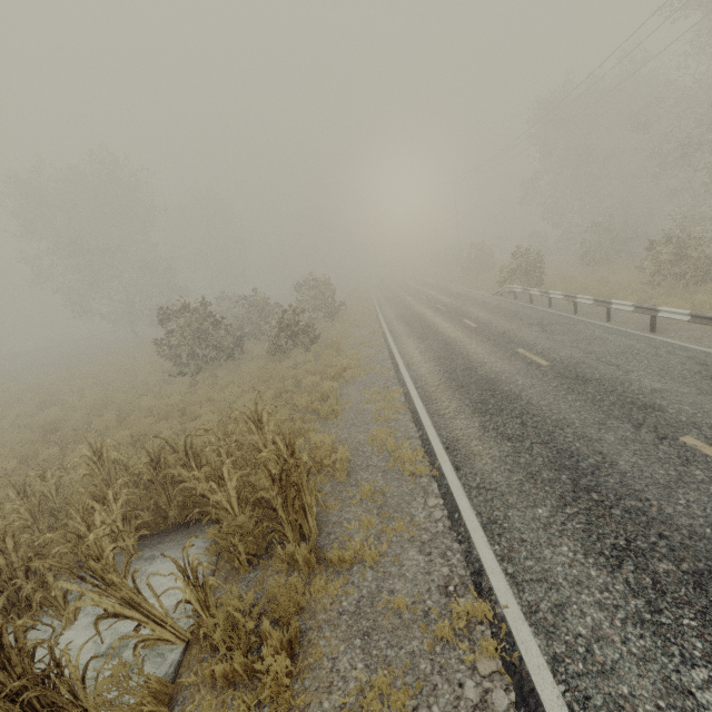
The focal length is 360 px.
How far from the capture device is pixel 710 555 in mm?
3701

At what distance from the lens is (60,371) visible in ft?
81.7

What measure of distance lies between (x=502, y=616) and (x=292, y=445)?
3.16 m

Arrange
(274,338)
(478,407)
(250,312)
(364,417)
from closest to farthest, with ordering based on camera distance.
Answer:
(478,407)
(364,417)
(274,338)
(250,312)

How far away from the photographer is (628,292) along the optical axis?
16.6 m

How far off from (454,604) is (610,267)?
91.3 feet

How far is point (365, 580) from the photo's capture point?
452 centimetres

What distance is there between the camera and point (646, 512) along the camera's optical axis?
438 cm

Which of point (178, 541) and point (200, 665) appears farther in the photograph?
point (178, 541)

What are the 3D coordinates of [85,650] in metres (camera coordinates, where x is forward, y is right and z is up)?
(4.76, -3.62, -3.93)

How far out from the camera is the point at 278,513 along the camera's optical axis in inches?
182

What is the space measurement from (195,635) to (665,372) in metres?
10.0

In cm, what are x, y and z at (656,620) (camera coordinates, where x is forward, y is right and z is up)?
(326, 276, -242)

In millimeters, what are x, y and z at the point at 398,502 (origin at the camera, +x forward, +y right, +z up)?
(5809, 699, -2387)

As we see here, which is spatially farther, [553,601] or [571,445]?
[571,445]

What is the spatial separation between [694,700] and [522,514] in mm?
2179

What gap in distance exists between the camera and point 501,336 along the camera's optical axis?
510 inches

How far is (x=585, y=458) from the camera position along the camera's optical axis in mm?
5559

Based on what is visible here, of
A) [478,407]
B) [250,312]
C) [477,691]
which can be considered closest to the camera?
[477,691]

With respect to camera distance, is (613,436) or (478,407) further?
(478,407)

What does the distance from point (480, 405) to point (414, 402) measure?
1.70 meters
